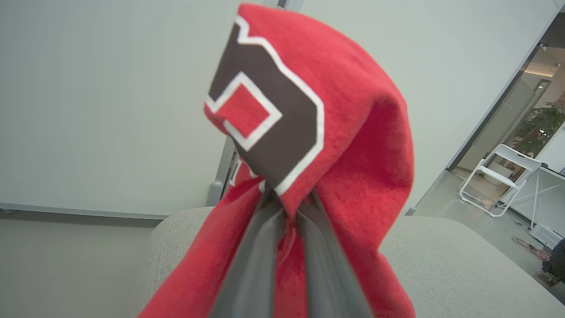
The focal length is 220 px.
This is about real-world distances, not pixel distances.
Straight-line distance, the spot at pixel column 430, row 180 to the spot at pixel column 108, row 212: 136.2 centimetres.
In this image, the depth of the spot at pixel column 45, row 221 is roughly 58.9 centimetres.
The depth of the spot at pixel column 390, row 38 is 64.0 centimetres.
Weighing the spot at pixel column 430, row 180 against the spot at pixel column 431, row 72 for camera distance, the nearer is the spot at pixel column 431, row 72.
The 3D distance between the spot at pixel column 45, row 221 and the spot at pixel column 390, row 38 comes to 114.3 centimetres.
Of the spot at pixel column 520, row 243 and the spot at pixel column 423, row 275, the one sitting further away is the spot at pixel column 520, row 243.
The real-world distance between the spot at pixel column 423, row 275 and the spot at pixel column 520, row 243 is approximately 313.1 centimetres.
